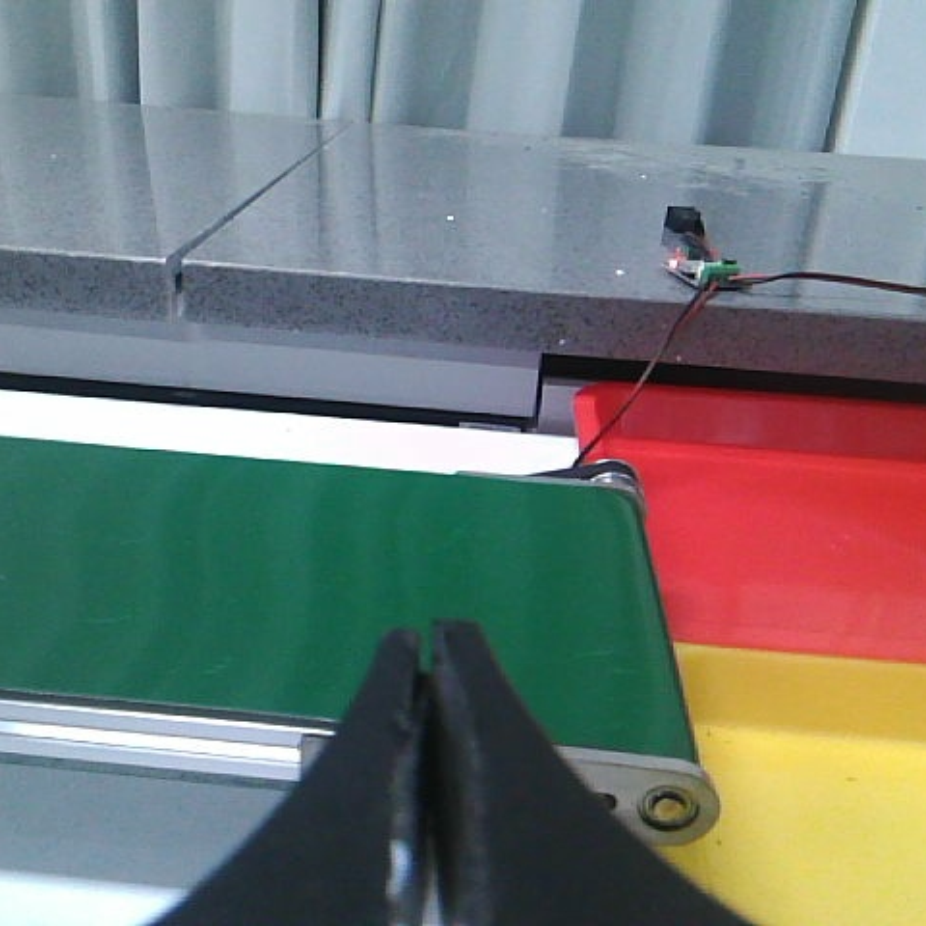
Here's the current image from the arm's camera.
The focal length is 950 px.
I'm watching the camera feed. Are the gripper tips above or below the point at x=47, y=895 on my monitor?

Above

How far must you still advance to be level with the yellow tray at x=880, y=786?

7.2 inches

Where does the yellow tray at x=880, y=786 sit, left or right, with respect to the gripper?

Right

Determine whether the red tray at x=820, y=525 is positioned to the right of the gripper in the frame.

Yes

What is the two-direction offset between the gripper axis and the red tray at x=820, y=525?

Right by 8.2 inches / down by 6.0 inches

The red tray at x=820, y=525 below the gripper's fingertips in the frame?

No

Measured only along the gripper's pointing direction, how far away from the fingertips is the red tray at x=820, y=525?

14.5 inches

